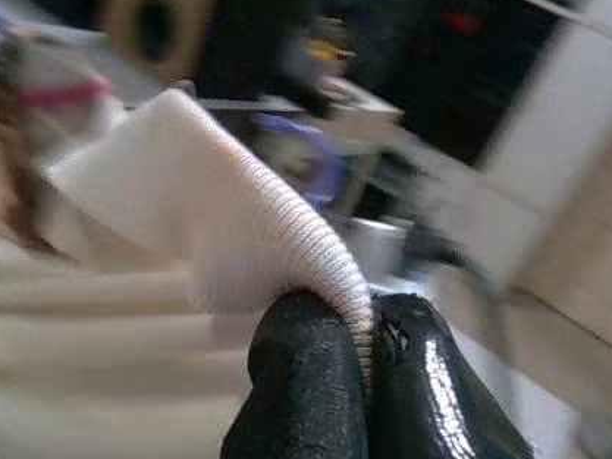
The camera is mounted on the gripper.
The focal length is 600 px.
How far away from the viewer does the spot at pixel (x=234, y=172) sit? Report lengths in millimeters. ~95 mm.
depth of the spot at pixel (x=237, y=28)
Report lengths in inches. ~37.8 in.
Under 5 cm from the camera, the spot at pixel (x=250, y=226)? No.
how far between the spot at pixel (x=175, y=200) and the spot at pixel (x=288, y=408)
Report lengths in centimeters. ~5.3 cm.
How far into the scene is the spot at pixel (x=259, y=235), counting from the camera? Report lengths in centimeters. ~9.1 cm.
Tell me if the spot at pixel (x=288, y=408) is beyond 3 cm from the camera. Yes.
